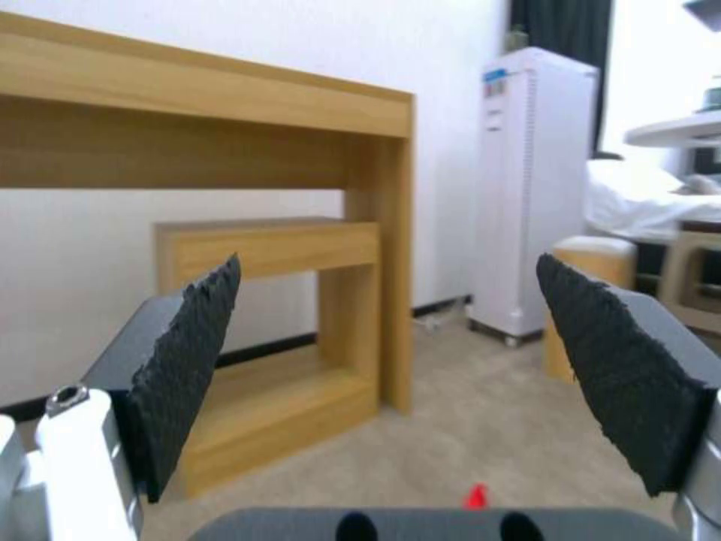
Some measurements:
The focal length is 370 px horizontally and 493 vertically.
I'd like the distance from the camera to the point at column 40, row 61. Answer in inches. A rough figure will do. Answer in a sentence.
In this image, the depth of the point at column 40, row 61 is roughly 24 inches.

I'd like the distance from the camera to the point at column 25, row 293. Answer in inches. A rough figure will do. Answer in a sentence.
In this image, the depth of the point at column 25, row 293 is roughly 45 inches.

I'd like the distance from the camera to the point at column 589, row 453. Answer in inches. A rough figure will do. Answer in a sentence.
In this image, the depth of the point at column 589, row 453 is roughly 41 inches.

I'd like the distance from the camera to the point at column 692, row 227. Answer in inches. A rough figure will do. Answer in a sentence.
In this image, the depth of the point at column 692, row 227 is roughly 68 inches.

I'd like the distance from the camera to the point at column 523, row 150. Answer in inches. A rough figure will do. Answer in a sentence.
In this image, the depth of the point at column 523, row 150 is roughly 61 inches.

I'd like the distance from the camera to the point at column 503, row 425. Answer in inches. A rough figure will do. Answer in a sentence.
In this image, the depth of the point at column 503, row 425 is roughly 46 inches.

